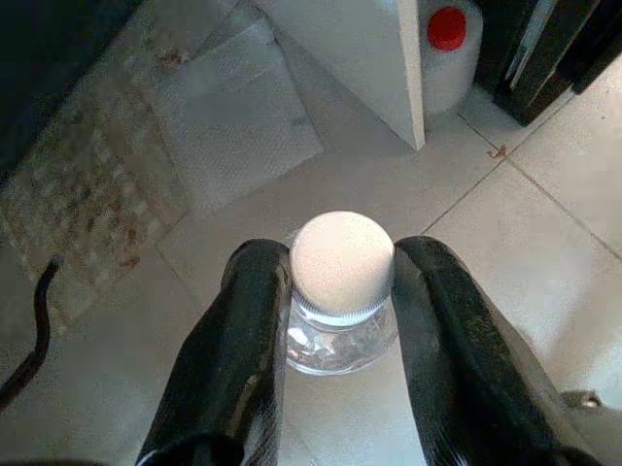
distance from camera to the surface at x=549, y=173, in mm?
617 mm
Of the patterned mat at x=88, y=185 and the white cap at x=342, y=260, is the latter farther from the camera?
no
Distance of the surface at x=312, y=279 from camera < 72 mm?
no
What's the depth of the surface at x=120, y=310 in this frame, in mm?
853 mm
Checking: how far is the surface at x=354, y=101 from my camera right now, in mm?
702 mm
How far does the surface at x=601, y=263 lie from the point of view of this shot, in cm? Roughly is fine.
59 cm
